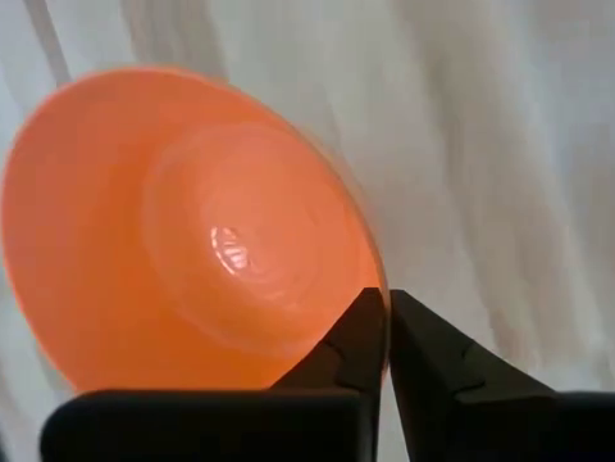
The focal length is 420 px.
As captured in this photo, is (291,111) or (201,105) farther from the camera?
(291,111)

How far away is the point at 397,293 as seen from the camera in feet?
0.33

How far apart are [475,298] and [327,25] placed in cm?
13.9

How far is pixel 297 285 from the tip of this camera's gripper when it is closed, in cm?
4.4

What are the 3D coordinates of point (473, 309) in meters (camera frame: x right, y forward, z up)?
(0.074, 0.179, -0.035)

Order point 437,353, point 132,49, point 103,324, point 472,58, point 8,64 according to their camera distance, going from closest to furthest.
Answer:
point 437,353, point 103,324, point 472,58, point 132,49, point 8,64

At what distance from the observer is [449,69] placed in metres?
0.17

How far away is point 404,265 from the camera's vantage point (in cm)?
18.7

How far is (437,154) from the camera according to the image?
0.580 ft

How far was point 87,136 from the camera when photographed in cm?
13.0

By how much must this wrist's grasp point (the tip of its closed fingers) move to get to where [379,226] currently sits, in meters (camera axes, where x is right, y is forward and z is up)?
(0.011, 0.081, 0.022)

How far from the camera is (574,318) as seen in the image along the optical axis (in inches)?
6.55

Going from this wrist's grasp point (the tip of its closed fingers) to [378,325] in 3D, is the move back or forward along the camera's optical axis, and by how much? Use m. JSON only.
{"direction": "back", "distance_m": 0.026}

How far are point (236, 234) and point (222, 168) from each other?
2.3 centimetres

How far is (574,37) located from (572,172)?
53 mm

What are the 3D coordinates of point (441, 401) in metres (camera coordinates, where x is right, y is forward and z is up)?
(0.020, 0.061, -0.026)

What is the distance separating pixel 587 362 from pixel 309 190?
143 millimetres

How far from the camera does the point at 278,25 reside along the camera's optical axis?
193mm

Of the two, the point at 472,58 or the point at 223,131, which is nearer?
the point at 223,131

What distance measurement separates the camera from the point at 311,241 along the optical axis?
13.7 centimetres

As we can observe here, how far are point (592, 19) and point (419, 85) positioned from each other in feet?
0.23

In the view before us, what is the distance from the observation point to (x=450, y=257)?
180 millimetres

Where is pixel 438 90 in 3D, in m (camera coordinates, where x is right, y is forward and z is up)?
(0.056, 0.174, 0.060)

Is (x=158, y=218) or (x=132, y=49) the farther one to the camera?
(x=132, y=49)

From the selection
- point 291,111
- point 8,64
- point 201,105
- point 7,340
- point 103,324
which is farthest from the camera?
point 7,340

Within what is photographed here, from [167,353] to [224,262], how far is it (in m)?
0.04

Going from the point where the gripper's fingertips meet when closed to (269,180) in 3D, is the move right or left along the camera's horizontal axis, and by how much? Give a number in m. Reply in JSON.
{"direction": "left", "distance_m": 0.034}
